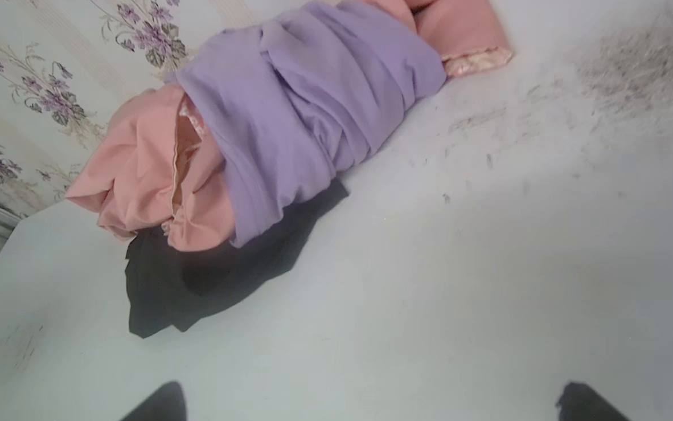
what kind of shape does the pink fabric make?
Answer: a long, crumpled bundle
From the viewpoint of this shot, is point (x=24, y=131) under 47 inches away? Format: JSON
Answer: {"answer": true}
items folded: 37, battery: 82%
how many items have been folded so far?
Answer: 37 items
Need to know the nearer one: point (x=636, y=336) or point (x=120, y=33). Format: JSON
Answer: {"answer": "point (x=636, y=336)"}
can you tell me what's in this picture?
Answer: some bunched-up fabrics are lying on a scuffed white surface next to a wall with a floral pattern, with dark gripper tips at the bottom edge.
Please tell me the depth of the cloth seen at (x=201, y=282) as seen from the camera. Measure in inches. Format: JSON
Answer: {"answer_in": 12.1}
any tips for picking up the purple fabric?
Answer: pinch a raised fold and lift gently
